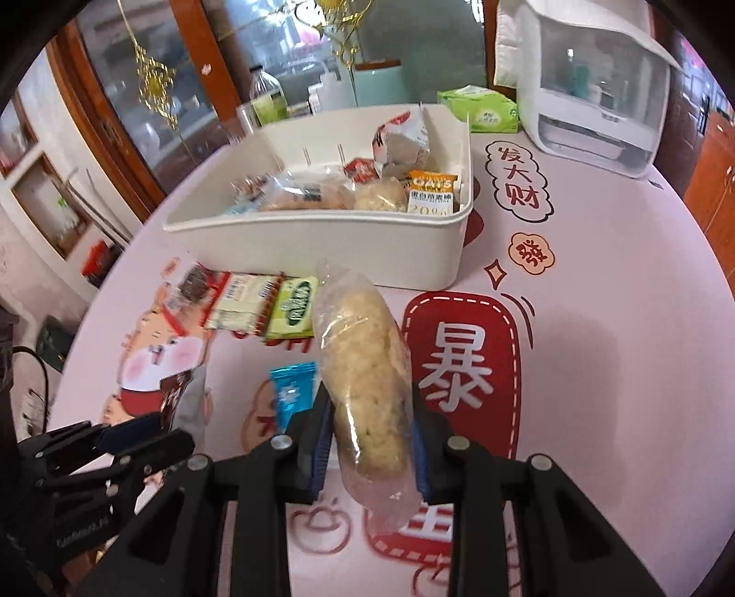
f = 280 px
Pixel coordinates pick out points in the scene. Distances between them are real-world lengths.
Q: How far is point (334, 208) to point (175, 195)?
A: 56.2 centimeters
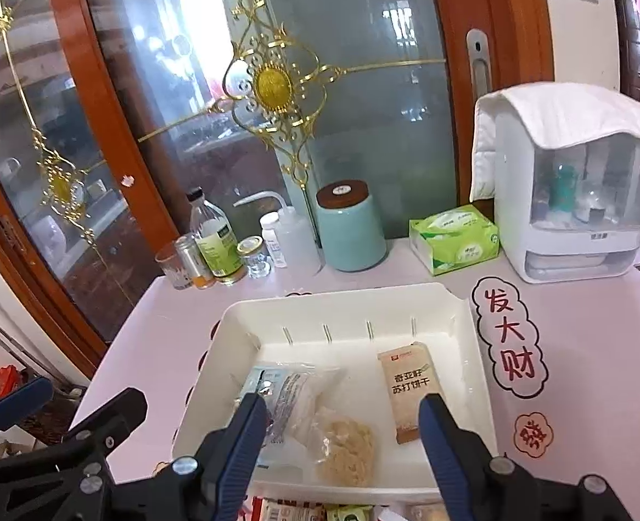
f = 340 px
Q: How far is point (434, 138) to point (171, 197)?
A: 54.7 centimeters
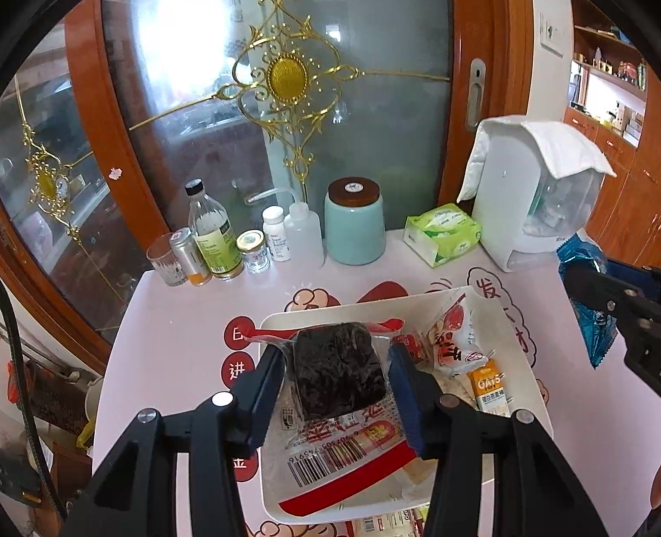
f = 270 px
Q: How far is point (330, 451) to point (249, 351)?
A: 32.1 centimeters
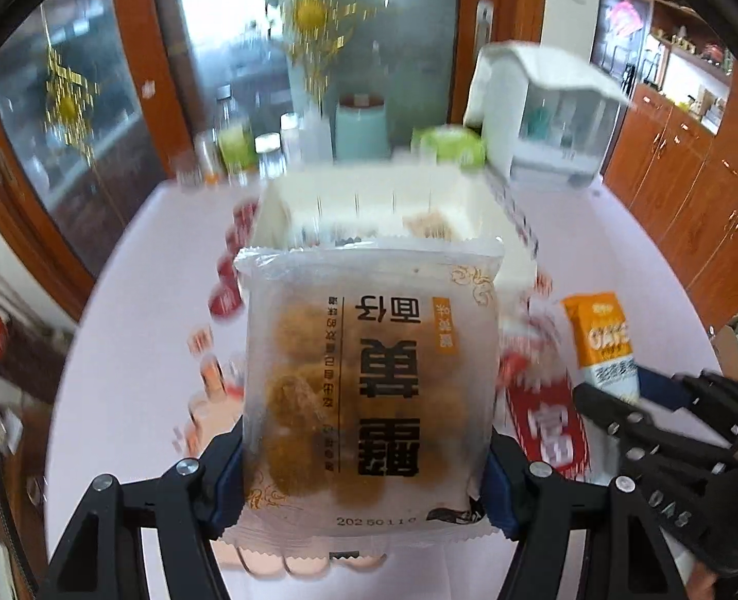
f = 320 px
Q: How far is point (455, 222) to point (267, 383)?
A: 46.7 centimeters
